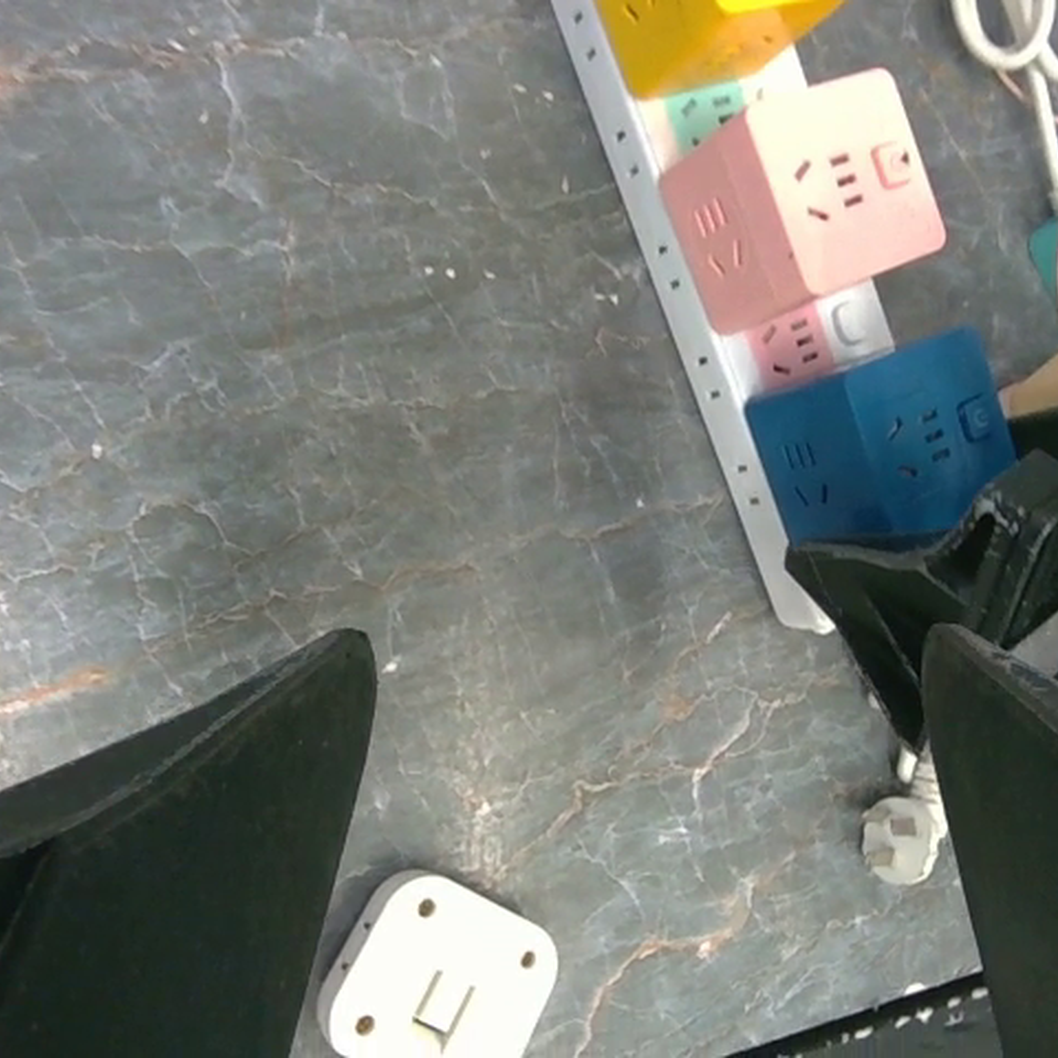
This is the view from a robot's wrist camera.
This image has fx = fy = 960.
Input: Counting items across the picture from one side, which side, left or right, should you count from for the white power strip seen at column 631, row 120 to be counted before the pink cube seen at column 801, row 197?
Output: left
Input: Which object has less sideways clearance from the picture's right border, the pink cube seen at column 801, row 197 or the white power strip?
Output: the pink cube
